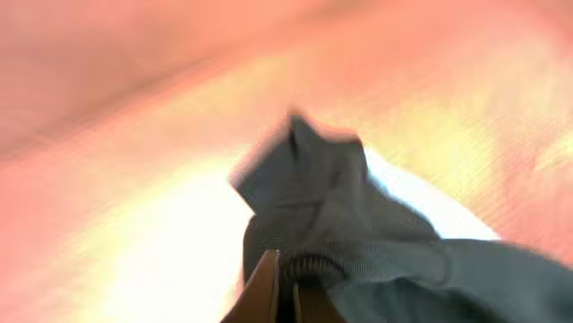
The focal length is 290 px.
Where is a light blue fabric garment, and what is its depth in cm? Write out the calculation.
Location: (406, 188)
Edges: (366, 159), (476, 239)
Apparent size = √((476 - 366)² + (239 - 159)²) = 136 px
Actual size ≈ 17.9 cm
Depth = focal length × actual size / apparent size = 290 × 17.9 / 136 = 38.2 cm
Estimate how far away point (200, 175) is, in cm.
37.3
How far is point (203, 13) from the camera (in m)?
0.334
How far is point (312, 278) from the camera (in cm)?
7.3
